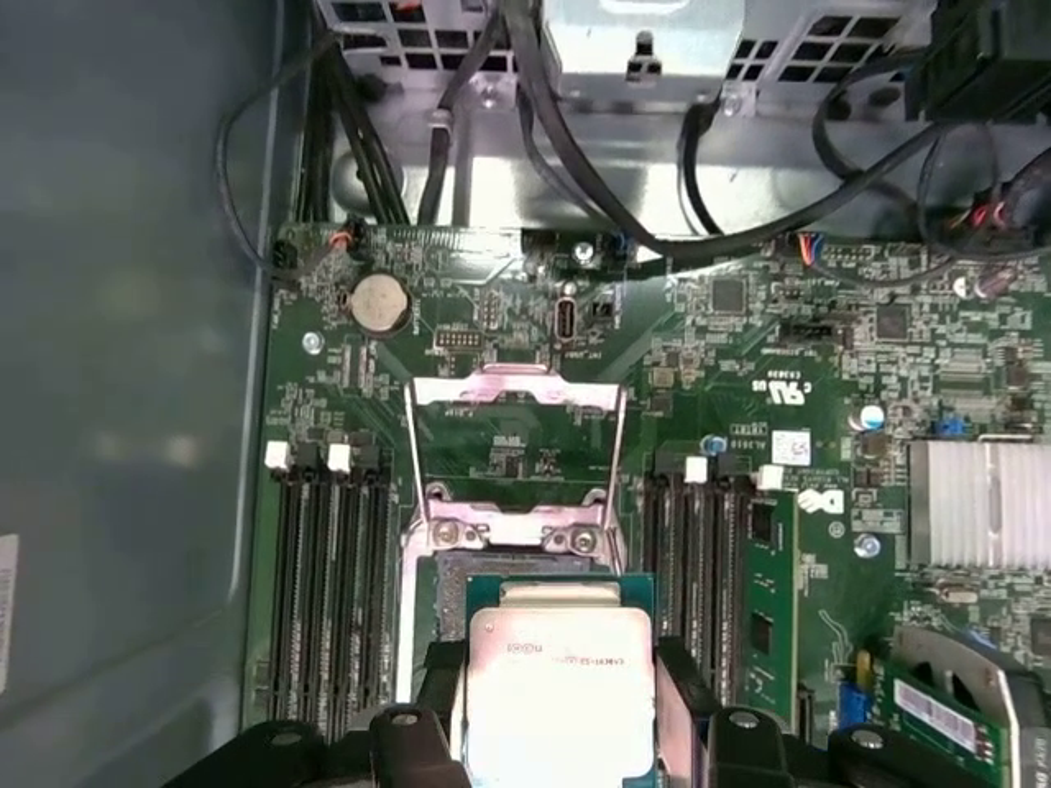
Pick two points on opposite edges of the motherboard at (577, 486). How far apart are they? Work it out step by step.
Real span ≈ 26.0 cm
Endpoints: (258, 479), (1032, 496)
Span in the image = √((1032 - 258)² + (496 - 479)²) = 774 px
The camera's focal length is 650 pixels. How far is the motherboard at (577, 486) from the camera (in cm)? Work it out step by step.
Distance = focal length × real span / span in the image = 650 × 26.0 / 774 = 21.8 cm
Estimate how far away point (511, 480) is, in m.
0.226
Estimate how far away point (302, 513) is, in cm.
22.3
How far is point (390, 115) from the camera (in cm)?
25.7
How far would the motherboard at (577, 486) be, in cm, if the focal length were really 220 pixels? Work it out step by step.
Distance = focal length × real span / span in the image = 220 × 26.0 / 774 = 7.4 cm
